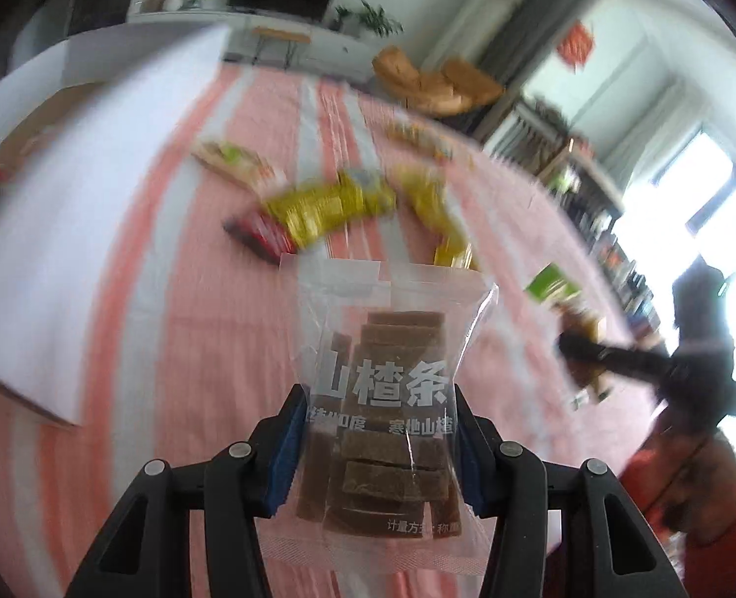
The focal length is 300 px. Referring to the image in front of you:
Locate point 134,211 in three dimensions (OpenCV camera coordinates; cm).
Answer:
(-17.9, -6.9, 17.7)

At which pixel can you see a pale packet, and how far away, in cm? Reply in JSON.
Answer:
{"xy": [232, 160], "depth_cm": 24.5}

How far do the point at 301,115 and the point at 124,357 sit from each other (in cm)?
36.6

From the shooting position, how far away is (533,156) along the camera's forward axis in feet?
6.529

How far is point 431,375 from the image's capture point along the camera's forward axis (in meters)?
0.108

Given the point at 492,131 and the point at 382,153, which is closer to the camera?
the point at 382,153

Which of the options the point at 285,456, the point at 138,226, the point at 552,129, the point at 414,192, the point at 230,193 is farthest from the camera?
the point at 552,129

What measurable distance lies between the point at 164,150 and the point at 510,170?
76.5 cm

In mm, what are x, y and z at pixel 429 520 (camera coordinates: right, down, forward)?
(19, 72, 79)

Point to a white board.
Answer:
(50,232)

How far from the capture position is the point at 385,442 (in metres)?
0.094

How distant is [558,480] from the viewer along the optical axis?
60 mm

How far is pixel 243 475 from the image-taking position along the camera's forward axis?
0.064 meters

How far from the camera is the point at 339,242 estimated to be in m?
0.248

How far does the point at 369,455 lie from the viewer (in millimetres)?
91

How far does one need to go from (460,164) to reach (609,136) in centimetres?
313.9

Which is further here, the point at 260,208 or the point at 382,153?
the point at 382,153

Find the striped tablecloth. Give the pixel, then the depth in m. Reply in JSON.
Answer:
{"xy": [213, 330], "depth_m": 0.164}

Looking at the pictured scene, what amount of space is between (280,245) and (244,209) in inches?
2.09

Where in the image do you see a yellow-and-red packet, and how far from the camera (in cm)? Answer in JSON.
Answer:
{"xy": [321, 212], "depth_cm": 24.7}

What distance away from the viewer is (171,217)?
0.628 ft
